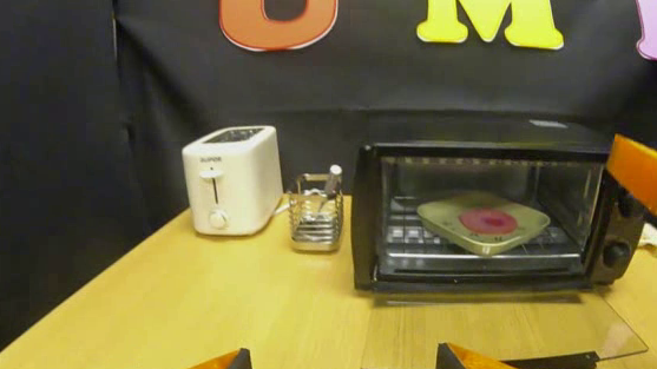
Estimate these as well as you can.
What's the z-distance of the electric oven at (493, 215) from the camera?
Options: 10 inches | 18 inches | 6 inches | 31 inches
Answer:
18 inches
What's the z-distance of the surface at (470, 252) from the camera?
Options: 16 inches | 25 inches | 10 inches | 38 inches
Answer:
16 inches
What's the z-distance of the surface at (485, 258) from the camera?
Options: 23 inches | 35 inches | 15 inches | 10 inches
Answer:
15 inches
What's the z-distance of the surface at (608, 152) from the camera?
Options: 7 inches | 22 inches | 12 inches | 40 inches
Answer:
12 inches
